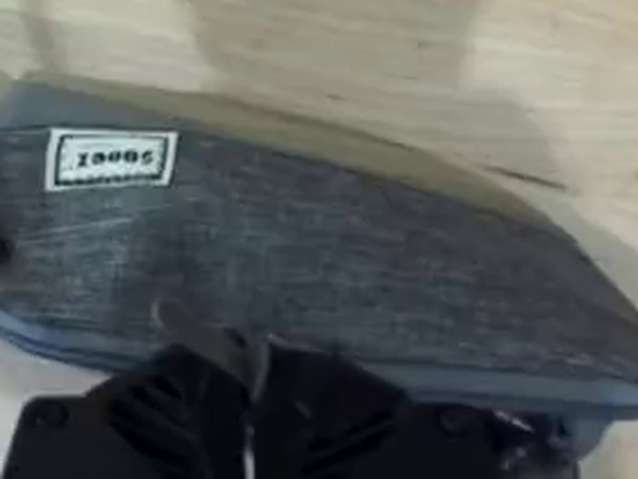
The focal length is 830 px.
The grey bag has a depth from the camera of 23.4 cm.
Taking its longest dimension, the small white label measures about 3.6 cm.
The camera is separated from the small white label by 23.9 cm.
